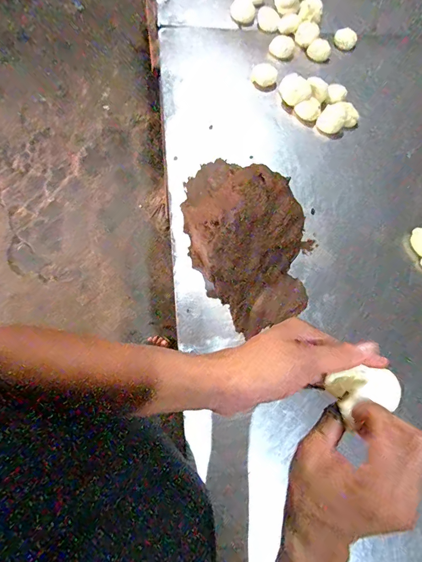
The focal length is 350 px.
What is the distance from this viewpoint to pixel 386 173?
0.76 metres

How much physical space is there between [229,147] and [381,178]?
1.119 feet

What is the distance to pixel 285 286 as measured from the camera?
631mm

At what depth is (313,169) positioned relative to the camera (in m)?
0.74

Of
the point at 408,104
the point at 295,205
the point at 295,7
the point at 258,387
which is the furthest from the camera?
the point at 295,7

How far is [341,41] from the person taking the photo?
34.62 inches

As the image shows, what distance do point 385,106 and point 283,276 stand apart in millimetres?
522

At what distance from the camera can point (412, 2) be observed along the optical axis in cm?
92.0

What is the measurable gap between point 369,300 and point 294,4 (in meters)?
0.81

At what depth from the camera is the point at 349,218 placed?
28.15 inches

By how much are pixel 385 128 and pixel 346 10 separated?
0.39 metres

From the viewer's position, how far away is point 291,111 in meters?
0.80

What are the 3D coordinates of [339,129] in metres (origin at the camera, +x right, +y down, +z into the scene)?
(0.291, -0.344, 0.783)

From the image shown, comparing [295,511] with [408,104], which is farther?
[408,104]

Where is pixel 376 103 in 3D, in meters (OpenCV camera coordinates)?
(0.394, -0.425, 0.823)

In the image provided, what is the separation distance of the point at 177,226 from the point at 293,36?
0.62 metres

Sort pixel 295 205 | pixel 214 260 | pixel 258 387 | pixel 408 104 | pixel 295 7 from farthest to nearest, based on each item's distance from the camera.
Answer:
1. pixel 295 7
2. pixel 408 104
3. pixel 295 205
4. pixel 214 260
5. pixel 258 387

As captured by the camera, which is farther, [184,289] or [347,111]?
[347,111]

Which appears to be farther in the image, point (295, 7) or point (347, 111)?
point (295, 7)

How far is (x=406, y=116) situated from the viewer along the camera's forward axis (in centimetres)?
79.9

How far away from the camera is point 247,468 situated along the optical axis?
52.7 centimetres

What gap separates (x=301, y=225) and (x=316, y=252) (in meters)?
0.06

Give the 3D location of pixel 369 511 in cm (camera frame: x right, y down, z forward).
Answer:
(10.6, 15.5, 23.2)
